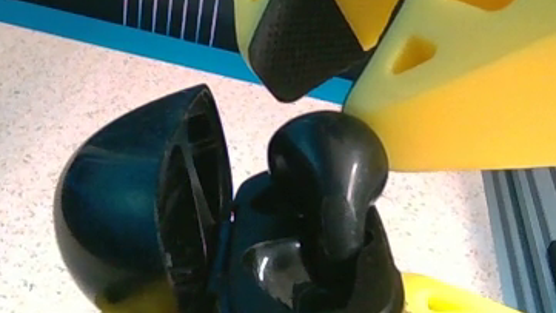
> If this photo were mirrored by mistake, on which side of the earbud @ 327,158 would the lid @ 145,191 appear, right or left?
Right
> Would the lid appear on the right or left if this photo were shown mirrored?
Right
